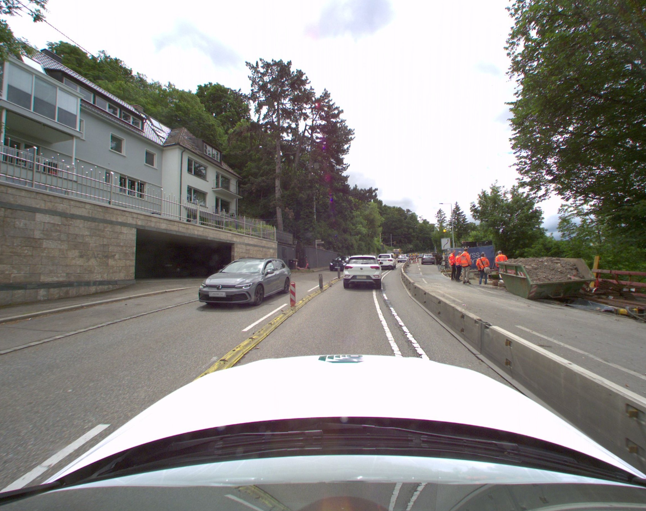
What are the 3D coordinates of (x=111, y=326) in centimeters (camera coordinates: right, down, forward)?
(-461, 153, 622)

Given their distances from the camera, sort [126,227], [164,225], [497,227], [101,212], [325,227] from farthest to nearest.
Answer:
[325,227], [497,227], [164,225], [126,227], [101,212]

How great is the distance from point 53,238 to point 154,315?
486cm

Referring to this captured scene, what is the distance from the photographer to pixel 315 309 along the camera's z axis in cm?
782

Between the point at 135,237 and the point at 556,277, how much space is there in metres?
15.6

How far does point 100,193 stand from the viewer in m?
21.9

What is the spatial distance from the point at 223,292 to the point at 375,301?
4846 millimetres

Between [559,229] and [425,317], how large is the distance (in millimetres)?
15576

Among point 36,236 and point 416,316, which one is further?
point 36,236

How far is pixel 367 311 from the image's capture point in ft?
24.3

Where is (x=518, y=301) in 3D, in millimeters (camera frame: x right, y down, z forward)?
(6532, 1512, 8714)

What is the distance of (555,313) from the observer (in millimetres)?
6868

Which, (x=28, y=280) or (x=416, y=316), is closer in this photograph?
(x=416, y=316)

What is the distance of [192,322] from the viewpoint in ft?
21.2

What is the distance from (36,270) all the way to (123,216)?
316 centimetres

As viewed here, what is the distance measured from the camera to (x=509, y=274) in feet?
35.0

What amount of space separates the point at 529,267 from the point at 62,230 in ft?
51.9

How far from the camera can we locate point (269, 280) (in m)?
9.38

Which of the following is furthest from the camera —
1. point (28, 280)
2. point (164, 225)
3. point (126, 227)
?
point (164, 225)

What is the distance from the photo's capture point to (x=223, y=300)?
8.39 meters

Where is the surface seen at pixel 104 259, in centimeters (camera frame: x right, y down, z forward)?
(-782, 15, 1016)

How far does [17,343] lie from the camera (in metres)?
4.93

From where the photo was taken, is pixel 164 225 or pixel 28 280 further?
pixel 164 225
